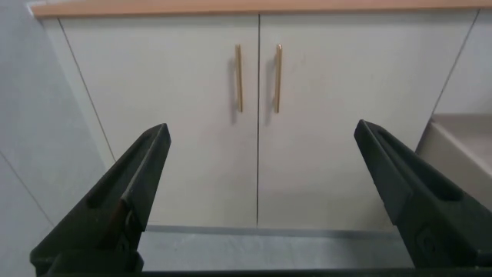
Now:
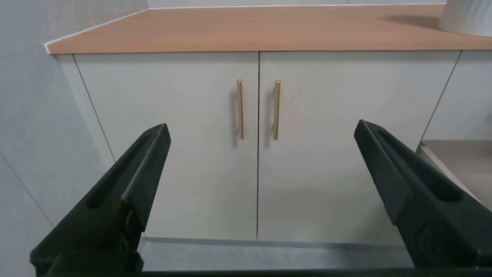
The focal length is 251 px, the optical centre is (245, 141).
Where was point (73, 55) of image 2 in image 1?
[59, 20]
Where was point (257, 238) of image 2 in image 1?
[257, 226]
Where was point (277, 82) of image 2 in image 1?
[279, 47]
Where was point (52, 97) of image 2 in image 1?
[37, 64]
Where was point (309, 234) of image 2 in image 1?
[312, 221]
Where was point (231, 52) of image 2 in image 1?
[229, 14]
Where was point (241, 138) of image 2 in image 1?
[240, 113]
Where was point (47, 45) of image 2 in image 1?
[30, 6]
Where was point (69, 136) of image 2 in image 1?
[56, 109]
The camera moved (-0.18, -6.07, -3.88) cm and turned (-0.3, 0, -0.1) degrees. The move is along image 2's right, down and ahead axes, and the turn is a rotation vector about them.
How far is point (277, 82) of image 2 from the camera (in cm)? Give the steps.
Same point in image 1: (279, 47)
Lens distortion: small
Without the rotation = (279, 47) rotated by (0.3, 0, 0.1) degrees = (279, 46)
Disparity in y = 46 − 82 = -36 px
Pixels from centre = 46 − 141 = -95 px
Depth = (focal length × move down − pixels from centre × move ahead) ÷ disparity = (251 × (-6.07) − (-95) × (-3.88)) ÷ (-36) = (-1523.57 − 368.6) ÷ (-36) = -1892.17 ÷ (-36) = 52.6 cm
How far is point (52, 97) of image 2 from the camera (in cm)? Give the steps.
Same point in image 1: (37, 64)
Lens distortion: small
Without the rotation = (37, 64) rotated by (0.3, 0, 0.1) degrees = (37, 62)
Disparity in y = 62 − 97 = -35 px
Pixels from centre = 62 − 141 = -79 px
Depth = (focal length × move down − pixels from centre × move ahead) ÷ disparity = (251 × (-6.07) − (-79) × (-3.88)) ÷ (-35) = (-1523.57 − 306.52) ÷ (-35) = -1830.09 ÷ (-35) = 52.3 cm
